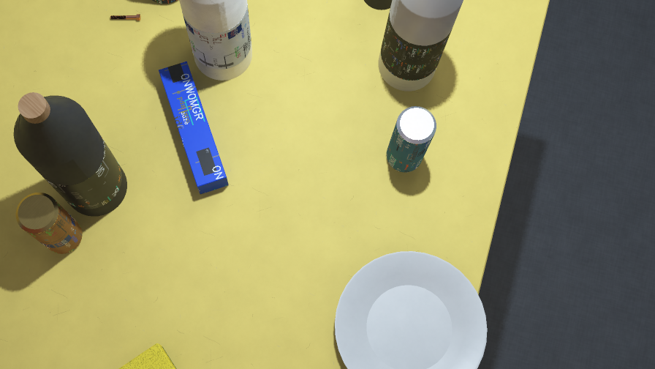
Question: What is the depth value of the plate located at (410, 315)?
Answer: 1.167 m

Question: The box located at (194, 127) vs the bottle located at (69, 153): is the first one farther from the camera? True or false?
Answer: True

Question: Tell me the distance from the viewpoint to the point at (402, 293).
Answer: 1.175 m

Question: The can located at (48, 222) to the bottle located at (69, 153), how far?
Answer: 0.130 m

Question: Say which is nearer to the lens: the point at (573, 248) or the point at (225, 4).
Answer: The point at (225, 4)

